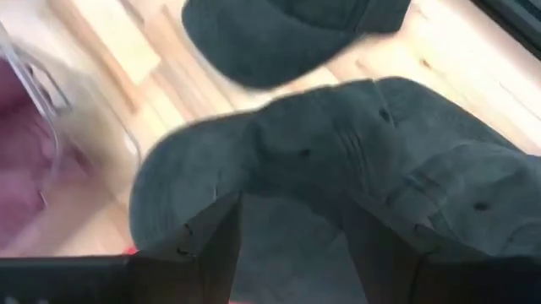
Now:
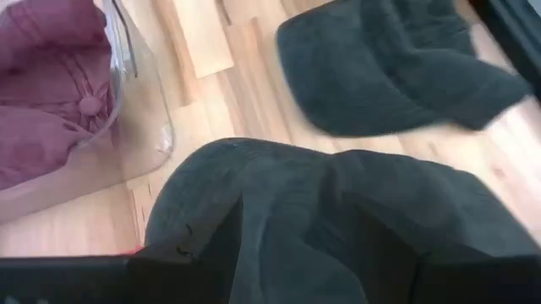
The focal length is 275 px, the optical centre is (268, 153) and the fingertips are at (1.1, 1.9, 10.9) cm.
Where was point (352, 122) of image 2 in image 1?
[277, 71]
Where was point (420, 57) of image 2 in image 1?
out of view
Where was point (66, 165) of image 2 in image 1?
[46, 206]
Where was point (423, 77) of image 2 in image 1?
[319, 2]
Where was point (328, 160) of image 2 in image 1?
[254, 118]
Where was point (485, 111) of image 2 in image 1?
[393, 8]
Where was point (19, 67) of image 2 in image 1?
out of view
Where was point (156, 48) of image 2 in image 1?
[90, 69]
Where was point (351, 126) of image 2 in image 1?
[278, 74]
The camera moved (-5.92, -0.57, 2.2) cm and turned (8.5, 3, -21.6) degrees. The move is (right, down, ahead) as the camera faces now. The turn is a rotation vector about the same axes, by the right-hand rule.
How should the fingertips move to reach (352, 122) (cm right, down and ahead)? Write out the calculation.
Match in image 1: (277, 71)
Lens distortion: small
Corrected for the turn = (277, 71) rotated by (-8.5, -3, 21.6) degrees = (284, 119)
Shift in x = 284 - 352 = -68 px
Pixels from centre = 284 - 268 = 16 px
Depth = (focal length × move right - pixels from centre × move ahead) / shift = (275 × (-5.92) - 16 × 2.2) / (-68) = (-1628 - 35.2) / (-68) = -1663.2 / (-68) = 24.5 cm
Right of the camera = (x - centre x) × depth / focal length = (352 - 268) × 24.5 / 275 = 7.5 cm
Down from the camera = (y - centre y) × depth / focal length = (122 - 153) × 24.5 / 275 = -2.8 cm
Offset = (right, down, depth) - fingertips = (7.5, -2.8, 24.5) - (1.1, 1.9, 10.9) = (6.4, -4.7, 13.6) cm
Between the fingers? no
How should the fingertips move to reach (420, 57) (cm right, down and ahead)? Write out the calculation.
Match in image 1: out of view, so can't triangulate
Estimated depth ≈ 21.5 cm
Right of the camera ≈ 12.0 cm
Down from the camera ≈ -7.7 cm
Offset = (right, down, depth) - fingertips = (12.0, -7.7, 21.5) - (1.1, 1.9, 10.9) = (10.9, -9.6, 10.6) cm
Between the fingers? no
